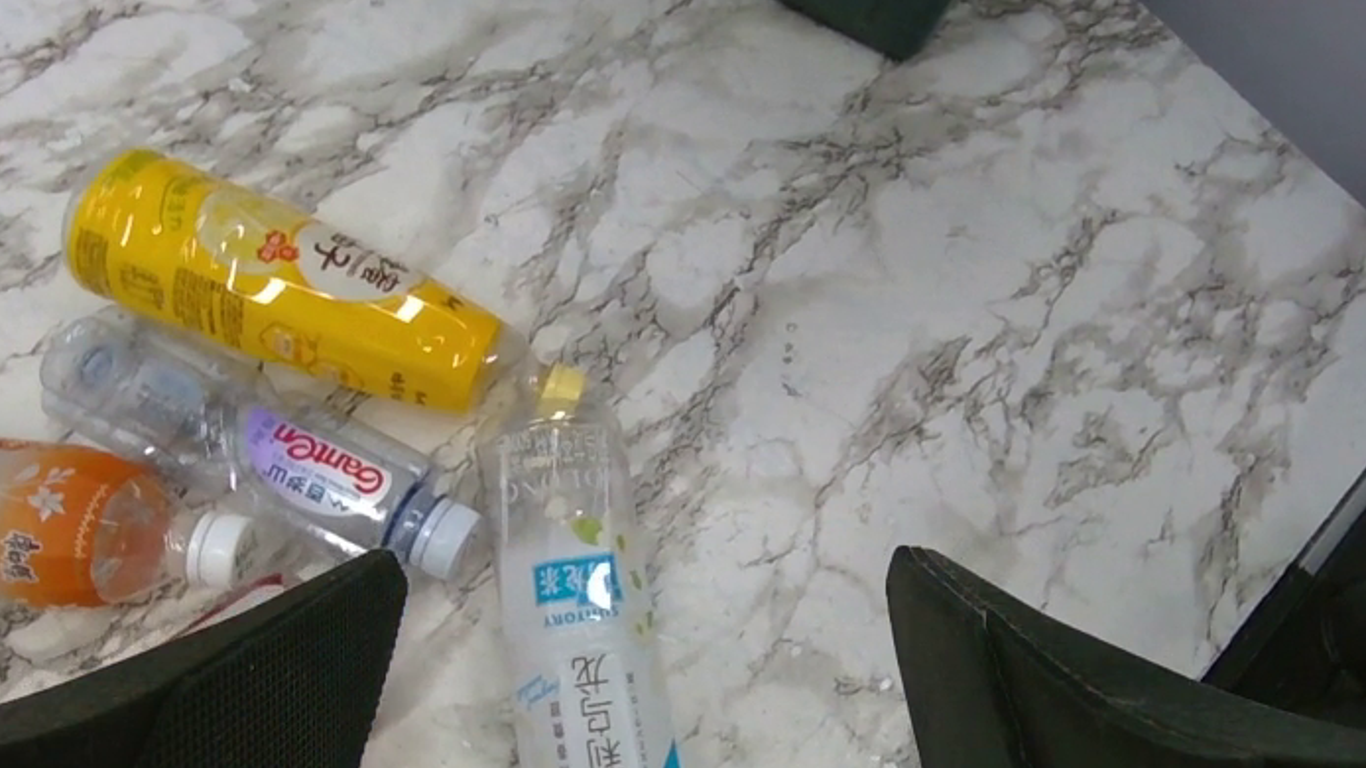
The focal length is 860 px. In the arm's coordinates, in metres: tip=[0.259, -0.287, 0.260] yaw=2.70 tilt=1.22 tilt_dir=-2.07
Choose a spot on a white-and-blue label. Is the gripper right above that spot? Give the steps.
White-and-blue label: pixel (581, 666)
Going straight down, the gripper lands at: (587, 673)
Gap right in the image ≈ -0.003 m
Gap up in the image ≈ 0.003 m
Image right, in the arm's axes = (cos(yaw), sin(yaw)) = (cos(2.70), sin(2.70)) = (-0.904, 0.427)
Image up, in the arm's axes = (-sin(yaw), cos(yaw)) = (-0.427, -0.904)
Move = gap right × image right + gap up × image up = -0.003 × (-0.904, 0.427) + 0.003 × (-0.427, -0.904) = (0.001, -0.004) m
New position = tip + move = (0.259, -0.287) + (0.001, -0.004) = (0.260, -0.291) m
Distance to move = √(0.001² + (-0.004)²) = 0.004 m
Lined up (within 0.02 m)? 0.004 < 0.02, so yes
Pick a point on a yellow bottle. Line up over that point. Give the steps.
Yellow bottle: pixel (276, 280)
Going straight down, the gripper lands at: (587, 673)
Gap right in the image ≈ -0.132 m
Gap up in the image ≈ 0.155 m
Image right, in the arm's axes = (cos(yaw), sin(yaw)) = (cos(2.70), sin(2.70)) = (-0.904, 0.427)
Image up, in the arm's axes = (-sin(yaw), cos(yaw)) = (-0.427, -0.904)
Move = gap right × image right + gap up × image up = -0.132 × (-0.904, 0.427) + 0.155 × (-0.427, -0.904) = (0.053, -0.196) m
New position = tip + move = (0.259, -0.287) + (0.053, -0.196) = (0.312, -0.483) m
Distance to move = √(0.053² + (-0.196)²) = 0.203 m
Lined up before the move (within 0.02 m)? 0.203 ≥ 0.02, so no
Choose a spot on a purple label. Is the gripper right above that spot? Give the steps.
Purple label: pixel (266, 451)
Going straight down, the gripper lands at: (587, 673)
Gap right in the image ≈ -0.128 m
Gap up in the image ≈ 0.084 m
Image right, in the arm's axes = (cos(yaw), sin(yaw)) = (cos(2.70), sin(2.70)) = (-0.904, 0.427)
Image up, in the arm's axes = (-sin(yaw), cos(yaw)) = (-0.427, -0.904)
Move = gap right × image right + gap up × image up = -0.128 × (-0.904, 0.427) + 0.084 × (-0.427, -0.904) = (0.080, -0.131) m
New position = tip + move = (0.259, -0.287) + (0.080, -0.131) = (0.339, -0.418) m
Distance to move = √(0.080² + (-0.131)²) = 0.153 m
Lined up (within 0.02 m)? 0.153 ≥ 0.02, so no
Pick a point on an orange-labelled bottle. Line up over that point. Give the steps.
Orange-labelled bottle: pixel (10, 530)
Going straight down, the gripper lands at: (587, 673)
Gap right in the image ≈ -0.207 m
Gap up in the image ≈ 0.048 m
Image right, in the arm's axes = (cos(yaw), sin(yaw)) = (cos(2.70), sin(2.70)) = (-0.904, 0.427)
Image up, in the arm's axes = (-sin(yaw), cos(yaw)) = (-0.427, -0.904)
Move = gap right × image right + gap up × image up = -0.207 × (-0.904, 0.427) + 0.048 × (-0.427, -0.904) = (0.167, -0.132) m
New position = tip + move = (0.259, -0.287) + (0.167, -0.132) = (0.426, -0.419) m
Distance to move = √(0.167² + (-0.132)²) = 0.213 m
Lined up before the move (within 0.02 m)? 0.213 ≥ 0.02, so no
